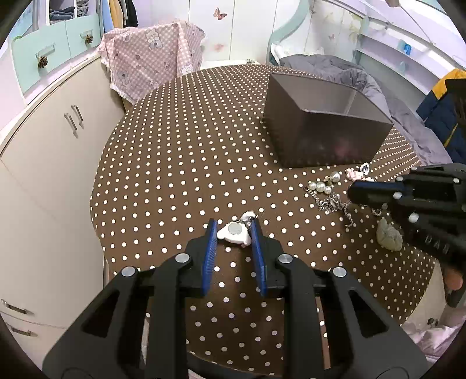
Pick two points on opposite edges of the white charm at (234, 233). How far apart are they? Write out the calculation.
True span: about 1.5 cm
Opposite edges: (232, 243), (238, 223)
Span in pixels = sqrt((238 - 232)^2 + (243 - 223)^2) = 21 px
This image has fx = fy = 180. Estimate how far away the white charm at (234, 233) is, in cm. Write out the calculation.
Depth = focal length * true span / span in pixels = 180 * 1.5 / 21 = 12.9 cm
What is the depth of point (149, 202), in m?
0.14
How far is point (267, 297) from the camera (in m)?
0.07
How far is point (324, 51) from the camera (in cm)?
140.8
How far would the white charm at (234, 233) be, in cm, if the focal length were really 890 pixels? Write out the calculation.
Depth = focal length * true span / span in pixels = 890 * 1.5 / 21 = 63.6 cm
